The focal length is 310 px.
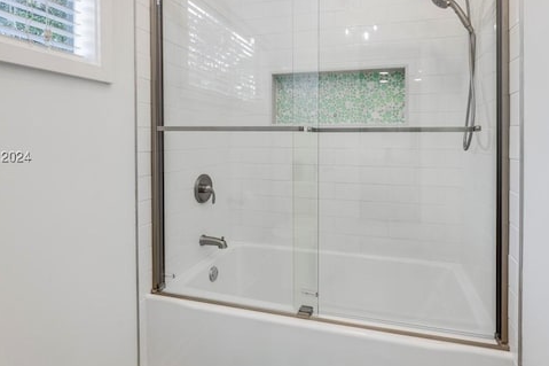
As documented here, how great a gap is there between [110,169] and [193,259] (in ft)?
2.18

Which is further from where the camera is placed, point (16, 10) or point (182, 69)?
point (182, 69)

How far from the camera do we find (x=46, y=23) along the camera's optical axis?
3.70 feet

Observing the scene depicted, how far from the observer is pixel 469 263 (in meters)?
1.48

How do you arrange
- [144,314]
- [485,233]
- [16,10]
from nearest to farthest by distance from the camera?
[16,10]
[485,233]
[144,314]

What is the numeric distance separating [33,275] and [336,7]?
184 cm

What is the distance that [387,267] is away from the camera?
73.1 inches

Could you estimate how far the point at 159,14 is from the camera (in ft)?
5.20

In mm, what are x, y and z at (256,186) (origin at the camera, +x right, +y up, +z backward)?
(-96, -13, -1874)

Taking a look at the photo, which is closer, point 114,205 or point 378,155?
point 114,205

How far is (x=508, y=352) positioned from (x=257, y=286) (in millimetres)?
1094

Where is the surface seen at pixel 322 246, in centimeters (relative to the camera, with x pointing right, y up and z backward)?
(31, -38, -193)

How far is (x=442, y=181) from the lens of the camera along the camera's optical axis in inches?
65.9

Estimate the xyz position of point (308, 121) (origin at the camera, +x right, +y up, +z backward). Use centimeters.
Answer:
(19, 33, -161)

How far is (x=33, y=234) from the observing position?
1.14m

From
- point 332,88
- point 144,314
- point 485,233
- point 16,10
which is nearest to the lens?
point 16,10

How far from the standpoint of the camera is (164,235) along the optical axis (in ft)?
5.57

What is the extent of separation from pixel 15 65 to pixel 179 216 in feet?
3.14

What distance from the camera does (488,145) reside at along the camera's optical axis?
4.24ft

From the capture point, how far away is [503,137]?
1.14 m

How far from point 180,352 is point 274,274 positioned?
1.77 feet

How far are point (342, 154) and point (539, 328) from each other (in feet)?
4.15
